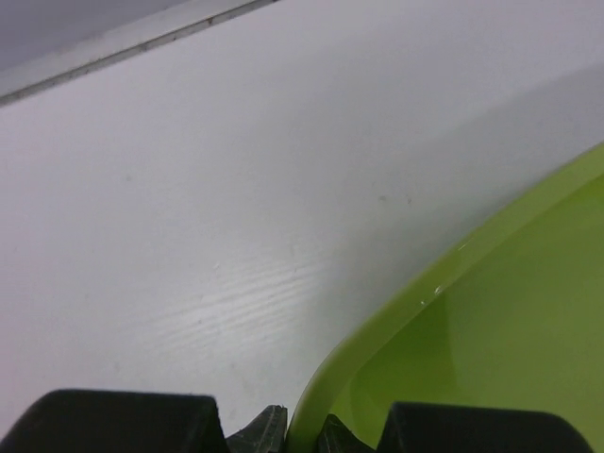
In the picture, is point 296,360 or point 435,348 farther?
point 296,360

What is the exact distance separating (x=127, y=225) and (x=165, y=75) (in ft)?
0.343

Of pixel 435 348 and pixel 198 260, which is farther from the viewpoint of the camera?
pixel 198 260

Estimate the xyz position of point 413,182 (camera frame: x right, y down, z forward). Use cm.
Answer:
(7.2, -2.7, 23.4)

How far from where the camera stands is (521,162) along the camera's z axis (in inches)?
9.07

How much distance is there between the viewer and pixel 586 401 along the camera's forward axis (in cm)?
18.5

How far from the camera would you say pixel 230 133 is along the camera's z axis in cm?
24.5

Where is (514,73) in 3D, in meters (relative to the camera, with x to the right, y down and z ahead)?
(0.138, -0.098, 0.236)

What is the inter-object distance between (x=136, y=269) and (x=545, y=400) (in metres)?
0.245

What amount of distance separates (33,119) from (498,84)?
1.031 feet

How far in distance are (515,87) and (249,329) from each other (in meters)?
0.229

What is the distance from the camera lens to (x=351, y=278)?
0.231 metres

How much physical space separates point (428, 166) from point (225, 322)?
162 mm

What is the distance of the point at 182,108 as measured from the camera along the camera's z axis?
249mm

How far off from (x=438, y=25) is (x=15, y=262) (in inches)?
12.74

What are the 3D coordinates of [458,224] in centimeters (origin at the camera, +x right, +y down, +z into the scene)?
(9.8, -0.1, 23.0)

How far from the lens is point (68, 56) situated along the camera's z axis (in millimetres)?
259

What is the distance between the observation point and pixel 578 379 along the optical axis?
0.610 feet

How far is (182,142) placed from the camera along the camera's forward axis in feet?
0.810

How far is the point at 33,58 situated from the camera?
0.855 ft

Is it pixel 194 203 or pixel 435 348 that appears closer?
pixel 435 348
